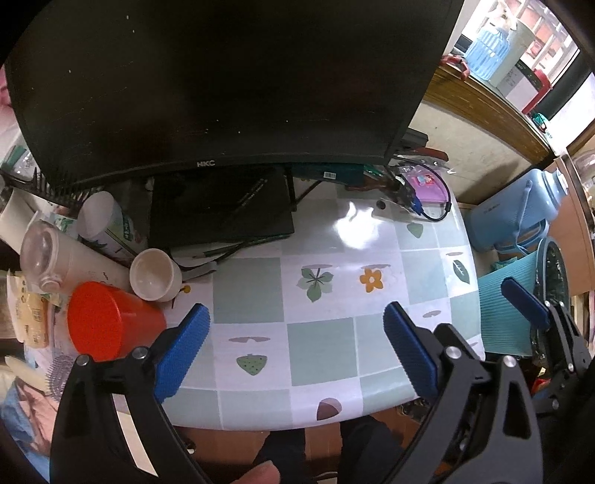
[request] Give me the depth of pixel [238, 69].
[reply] Depth: 162 mm.
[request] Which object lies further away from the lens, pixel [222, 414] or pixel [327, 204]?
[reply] Farther: pixel [327, 204]
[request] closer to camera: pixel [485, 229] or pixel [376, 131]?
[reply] The closer one is pixel [376, 131].
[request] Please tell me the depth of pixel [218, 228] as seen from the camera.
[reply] Around 327 mm.
